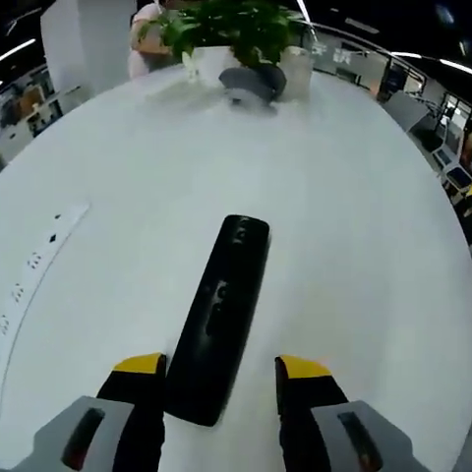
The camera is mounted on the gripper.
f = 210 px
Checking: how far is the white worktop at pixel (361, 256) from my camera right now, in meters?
~0.170m
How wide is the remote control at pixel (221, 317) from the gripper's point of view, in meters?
~0.041m
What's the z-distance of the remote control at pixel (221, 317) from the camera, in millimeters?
~128mm
